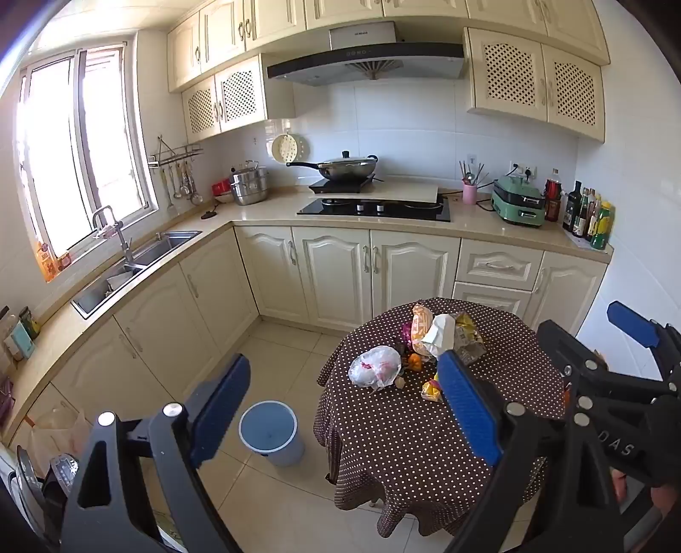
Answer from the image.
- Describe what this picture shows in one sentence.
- A kitchen with cream cabinets, a sink under a window, a pan on the stove, and a round table with a dotted cloth holding various packages, seen between black and blue gripper arms.
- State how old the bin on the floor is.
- Can't tell from the photo.
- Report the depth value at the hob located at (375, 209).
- 121.9 centimetres.
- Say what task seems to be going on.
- Possibly tidying the items on the table.
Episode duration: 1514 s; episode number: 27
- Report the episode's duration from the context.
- The episode's duration is 1514 s.
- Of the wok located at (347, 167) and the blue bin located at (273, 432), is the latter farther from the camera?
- no
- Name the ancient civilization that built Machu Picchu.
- The Inca
